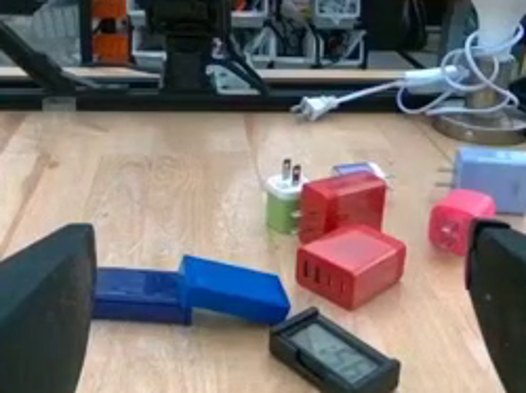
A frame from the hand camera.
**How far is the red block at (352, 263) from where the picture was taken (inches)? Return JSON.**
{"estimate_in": 16.1}

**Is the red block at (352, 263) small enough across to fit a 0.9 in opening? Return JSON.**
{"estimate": false}

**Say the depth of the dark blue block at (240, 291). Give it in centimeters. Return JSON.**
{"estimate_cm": 38.4}

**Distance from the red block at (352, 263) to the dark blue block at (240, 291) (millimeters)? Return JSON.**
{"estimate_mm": 74}

